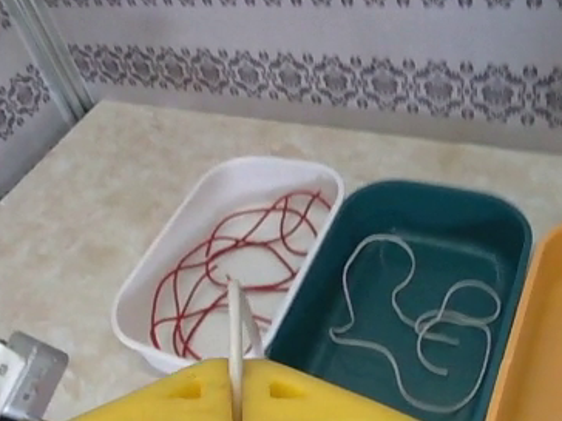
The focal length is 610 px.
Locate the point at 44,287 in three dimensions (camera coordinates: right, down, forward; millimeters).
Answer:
(-269, 88, 676)

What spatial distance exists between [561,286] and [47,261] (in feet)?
1.769

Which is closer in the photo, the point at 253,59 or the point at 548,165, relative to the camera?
the point at 548,165

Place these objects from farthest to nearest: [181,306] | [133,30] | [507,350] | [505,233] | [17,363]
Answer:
[133,30], [181,306], [505,233], [507,350], [17,363]

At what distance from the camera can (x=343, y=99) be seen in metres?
0.727

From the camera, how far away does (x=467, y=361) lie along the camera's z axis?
0.511 m

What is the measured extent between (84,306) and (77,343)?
0.047 metres

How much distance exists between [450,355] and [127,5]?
0.572 m

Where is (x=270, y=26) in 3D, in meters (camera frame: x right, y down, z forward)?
(-0.012, -0.214, 0.697)

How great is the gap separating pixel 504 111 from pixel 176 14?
403 millimetres

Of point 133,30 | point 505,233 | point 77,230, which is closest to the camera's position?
point 505,233

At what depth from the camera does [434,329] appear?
1.760ft

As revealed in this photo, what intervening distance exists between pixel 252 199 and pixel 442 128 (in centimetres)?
22.9

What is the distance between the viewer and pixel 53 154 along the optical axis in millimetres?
865

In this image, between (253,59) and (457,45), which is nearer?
(457,45)

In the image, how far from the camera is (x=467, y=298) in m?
0.552

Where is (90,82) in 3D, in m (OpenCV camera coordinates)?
(-0.300, -0.201, 0.921)

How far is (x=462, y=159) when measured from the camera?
0.678 metres

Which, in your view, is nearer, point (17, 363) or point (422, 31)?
point (17, 363)

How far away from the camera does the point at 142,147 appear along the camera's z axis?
0.827 meters

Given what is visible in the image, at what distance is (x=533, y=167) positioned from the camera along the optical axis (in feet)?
2.129

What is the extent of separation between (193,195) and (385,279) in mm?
211

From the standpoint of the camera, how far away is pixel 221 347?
0.567 meters
